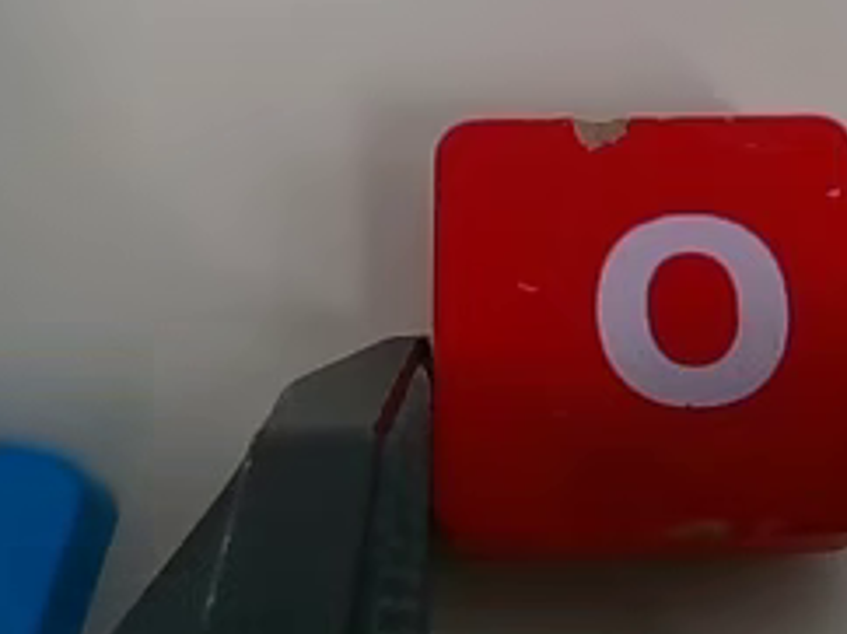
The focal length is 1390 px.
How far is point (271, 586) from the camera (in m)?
0.067
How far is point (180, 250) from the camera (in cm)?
12.2
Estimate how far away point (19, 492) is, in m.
0.098
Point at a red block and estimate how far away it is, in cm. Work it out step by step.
Location: (652, 292)
Edge pixels: (656, 121), (662, 552)
Size in the image = √((662 - 656)² + (552 - 121)²) = 431 px
Real size ≈ 3.1 cm
Depth = focal length · real size / size in the image = 1390 · 3.1 / 431 = 10.0 cm
